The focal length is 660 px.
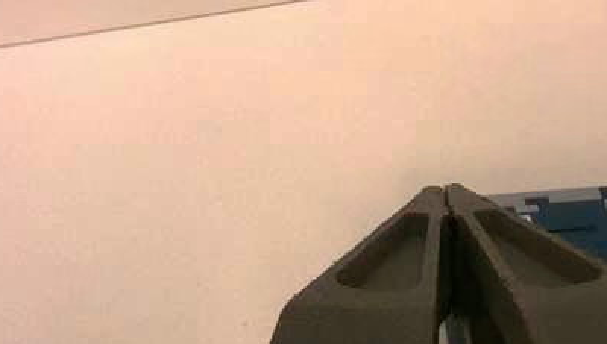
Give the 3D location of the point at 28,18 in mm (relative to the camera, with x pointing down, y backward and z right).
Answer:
(-153, -678, -268)

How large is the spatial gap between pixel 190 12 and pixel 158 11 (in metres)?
0.03

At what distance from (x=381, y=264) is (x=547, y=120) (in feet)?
1.72

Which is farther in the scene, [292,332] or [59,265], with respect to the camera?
[59,265]

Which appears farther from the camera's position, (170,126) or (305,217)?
(170,126)

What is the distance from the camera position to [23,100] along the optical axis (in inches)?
25.47

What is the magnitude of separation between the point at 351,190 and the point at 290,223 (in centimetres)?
5.7

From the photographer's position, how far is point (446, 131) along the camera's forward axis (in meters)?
0.58

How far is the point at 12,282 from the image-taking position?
53.4 centimetres

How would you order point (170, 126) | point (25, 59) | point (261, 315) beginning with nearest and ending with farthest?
1. point (261, 315)
2. point (170, 126)
3. point (25, 59)

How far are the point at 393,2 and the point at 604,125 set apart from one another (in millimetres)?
258

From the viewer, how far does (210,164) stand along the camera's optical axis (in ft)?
1.91

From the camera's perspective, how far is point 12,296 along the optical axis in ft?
1.73

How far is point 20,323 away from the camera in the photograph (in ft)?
1.69

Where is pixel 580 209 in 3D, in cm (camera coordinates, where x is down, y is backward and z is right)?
(2.6, -42.1, 18.4)

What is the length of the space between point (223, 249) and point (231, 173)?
0.236ft

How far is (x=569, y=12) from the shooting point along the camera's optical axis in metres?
0.66

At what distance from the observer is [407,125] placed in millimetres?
588

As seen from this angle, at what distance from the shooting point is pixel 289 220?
0.54 m

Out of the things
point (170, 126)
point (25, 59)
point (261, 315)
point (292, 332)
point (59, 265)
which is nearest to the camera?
point (292, 332)

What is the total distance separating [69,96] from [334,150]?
0.26 metres

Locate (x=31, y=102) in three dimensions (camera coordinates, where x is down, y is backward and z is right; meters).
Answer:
(-0.067, -0.644, -0.247)

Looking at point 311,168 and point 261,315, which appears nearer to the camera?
point 261,315
